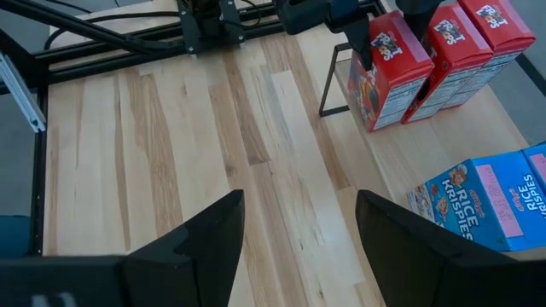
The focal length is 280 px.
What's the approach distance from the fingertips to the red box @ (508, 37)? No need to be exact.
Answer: 19 centimetres
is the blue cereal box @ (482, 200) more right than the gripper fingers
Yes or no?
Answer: yes
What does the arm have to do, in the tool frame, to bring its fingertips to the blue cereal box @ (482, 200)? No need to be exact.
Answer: 15 centimetres to the right, 5 centimetres down, 9 centimetres forward
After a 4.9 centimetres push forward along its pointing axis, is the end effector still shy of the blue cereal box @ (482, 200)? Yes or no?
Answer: yes
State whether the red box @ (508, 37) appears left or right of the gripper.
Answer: right
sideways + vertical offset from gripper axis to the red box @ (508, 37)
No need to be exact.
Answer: 21 centimetres to the right, 7 centimetres up
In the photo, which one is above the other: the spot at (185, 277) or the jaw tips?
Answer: the jaw tips
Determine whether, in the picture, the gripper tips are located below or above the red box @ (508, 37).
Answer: below
